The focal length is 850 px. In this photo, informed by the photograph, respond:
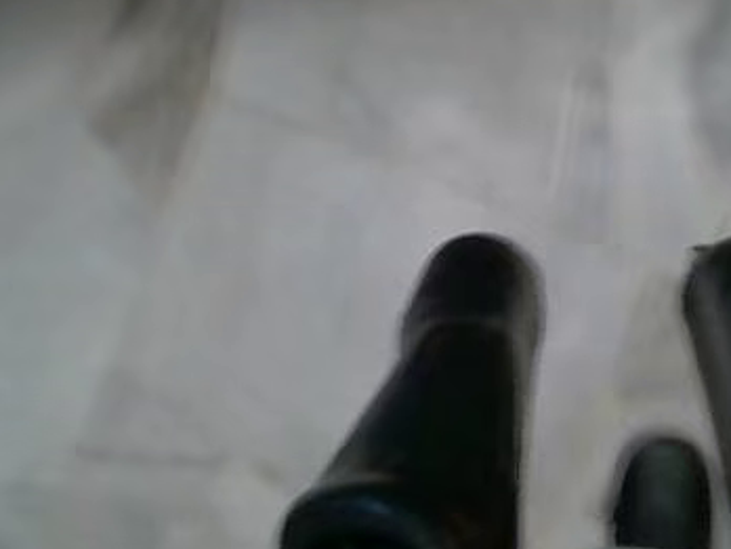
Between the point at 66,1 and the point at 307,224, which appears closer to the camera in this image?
the point at 307,224

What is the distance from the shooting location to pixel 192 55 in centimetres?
79.0

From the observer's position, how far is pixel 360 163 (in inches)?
27.41

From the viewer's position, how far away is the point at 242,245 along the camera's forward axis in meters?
0.736

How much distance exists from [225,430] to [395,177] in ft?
0.825

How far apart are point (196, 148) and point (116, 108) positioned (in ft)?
0.332

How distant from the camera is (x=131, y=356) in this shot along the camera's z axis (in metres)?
0.786

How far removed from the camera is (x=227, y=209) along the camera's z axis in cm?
74.8

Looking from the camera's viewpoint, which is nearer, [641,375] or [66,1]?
[641,375]

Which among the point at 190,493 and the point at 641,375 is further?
the point at 190,493

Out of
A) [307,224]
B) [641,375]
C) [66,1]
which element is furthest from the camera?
[66,1]

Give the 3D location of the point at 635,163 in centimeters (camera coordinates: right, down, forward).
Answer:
(19.9, -8.2, 60.4)

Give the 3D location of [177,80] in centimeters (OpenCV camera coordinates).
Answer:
(-17.2, -17.9, 79.3)

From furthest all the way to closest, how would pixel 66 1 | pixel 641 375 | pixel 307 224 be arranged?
pixel 66 1
pixel 307 224
pixel 641 375

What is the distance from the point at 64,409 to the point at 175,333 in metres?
0.142

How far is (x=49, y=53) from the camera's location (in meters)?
0.847

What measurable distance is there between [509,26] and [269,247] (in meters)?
0.269

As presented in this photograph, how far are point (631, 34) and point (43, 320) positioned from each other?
0.589m

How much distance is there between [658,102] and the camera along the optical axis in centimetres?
59.9

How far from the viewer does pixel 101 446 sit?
797 mm

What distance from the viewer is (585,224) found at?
616 mm

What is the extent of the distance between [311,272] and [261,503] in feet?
0.617

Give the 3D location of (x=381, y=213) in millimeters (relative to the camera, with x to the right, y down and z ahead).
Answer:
(13, -49, 681)
